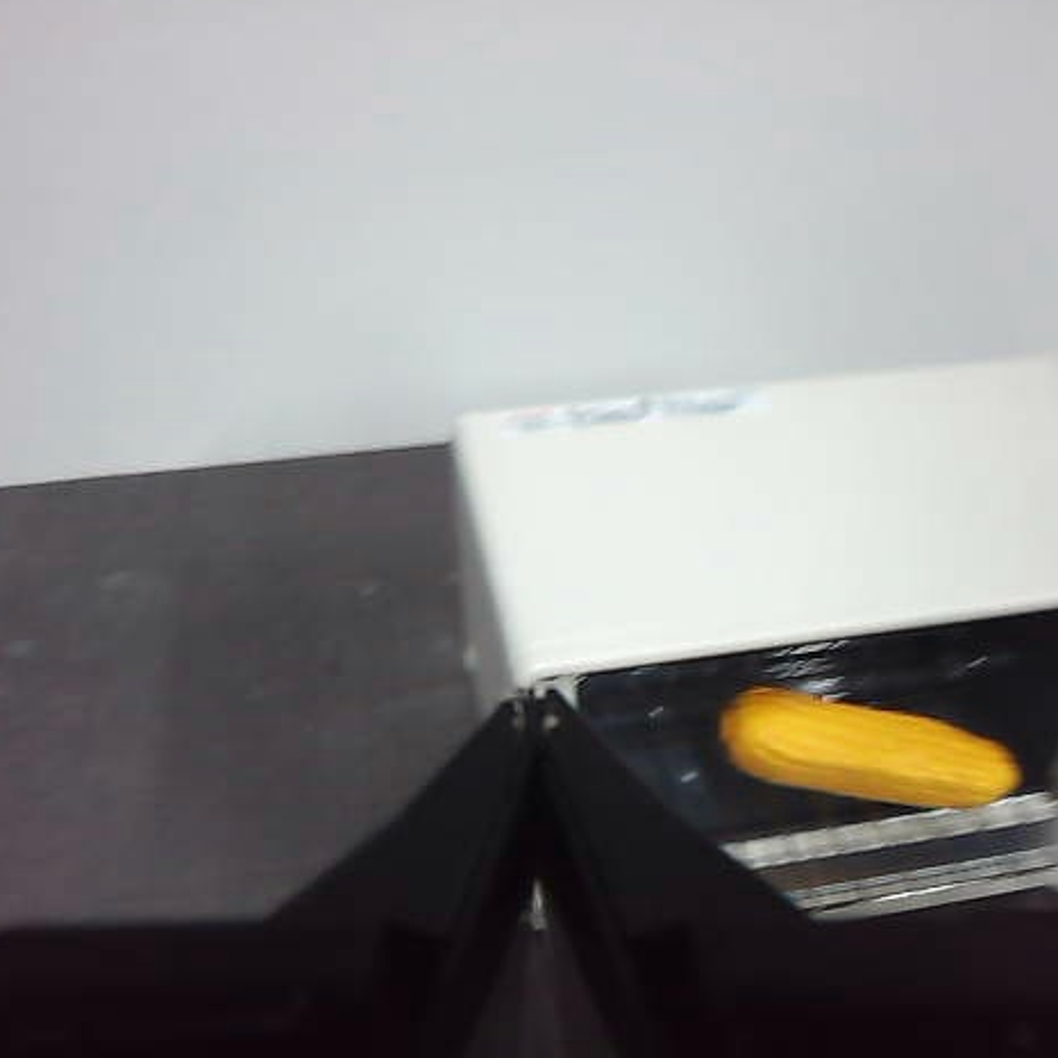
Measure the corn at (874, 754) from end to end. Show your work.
Real size ≈ 14.4 cm
Opposite edges: (720, 725), (1019, 783)
Apparent size = √((1019 - 720)² + (783 - 725)²) = 305 px
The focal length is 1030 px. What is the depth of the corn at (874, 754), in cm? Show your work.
Distance = focal length × real size / apparent size = 1030 × 14.4 / 305 = 48.6 cm
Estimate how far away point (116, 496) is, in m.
0.847
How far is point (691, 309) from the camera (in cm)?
87.4
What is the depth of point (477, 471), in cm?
51.4
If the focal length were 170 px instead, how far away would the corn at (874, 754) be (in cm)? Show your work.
Distance = focal length × real size / apparent size = 170 × 14.4 / 305 = 8.0 cm
